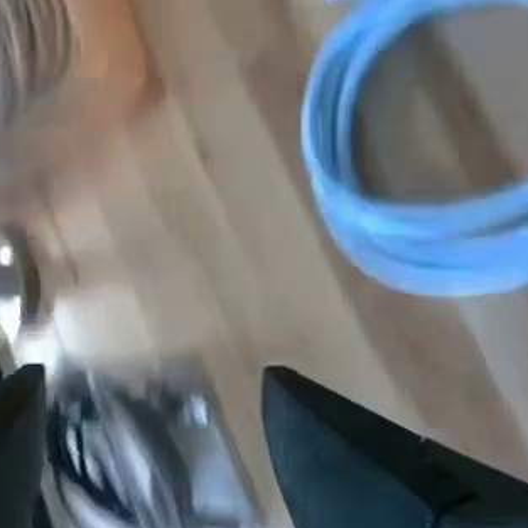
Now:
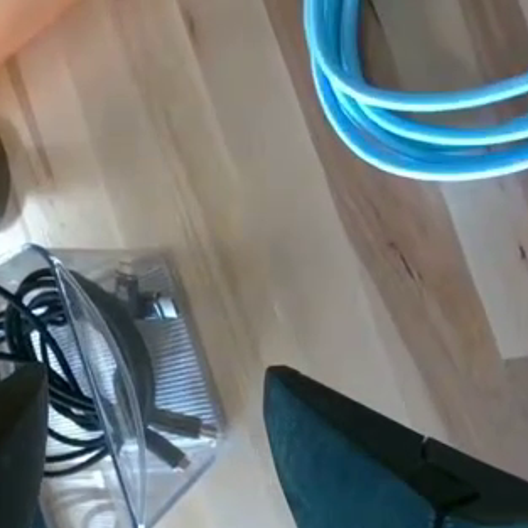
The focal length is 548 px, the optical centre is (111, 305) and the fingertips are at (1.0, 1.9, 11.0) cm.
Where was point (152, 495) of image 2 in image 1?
out of view
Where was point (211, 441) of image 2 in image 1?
out of view
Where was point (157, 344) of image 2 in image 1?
[190, 447]
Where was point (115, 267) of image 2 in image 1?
[145, 371]
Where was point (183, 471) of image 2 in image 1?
out of view
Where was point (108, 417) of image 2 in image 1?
[145, 520]
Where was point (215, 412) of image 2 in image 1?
[252, 511]
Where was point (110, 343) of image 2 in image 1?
[143, 446]
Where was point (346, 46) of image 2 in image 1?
[343, 166]
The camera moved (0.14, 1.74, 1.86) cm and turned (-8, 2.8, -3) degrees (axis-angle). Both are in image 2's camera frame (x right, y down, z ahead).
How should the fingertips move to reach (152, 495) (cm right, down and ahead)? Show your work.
Same point in image 1: out of view, so can't triangulate
Depth by eye ≈ 25.8 cm
Right of the camera = (x - centre x) × depth / focal length = (152 - 111) × 25.8 / 548 = 1.9 cm
Down from the camera = (y - centre y) × depth / focal length = (495 - 305) × 25.8 / 548 = 8.9 cm
From the fingertips = (right, down, depth) - fingertips = (1.9, 8.9, 25.8) - (1.0, 1.9, 11.0) = (0.9, 7.0, 14.8) cm
Between the fingers? no
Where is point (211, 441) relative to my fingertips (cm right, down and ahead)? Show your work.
Same point in image 1: out of view, so can't triangulate
Depth by eye ≈ 32.2 cm
Right of the camera = (x - centre x) × depth / focal length = (211 - 111) × 32.2 / 548 = 5.9 cm
Down from the camera = (y - centre y) × depth / focal length = (441 - 305) × 32.2 / 548 = 8.0 cm
From the fingertips = (right, down, depth) - fingertips = (5.9, 8.0, 32.2) - (1.0, 1.9, 11.0) = (4.9, 6.1, 21.2) cm
Between the fingers? no
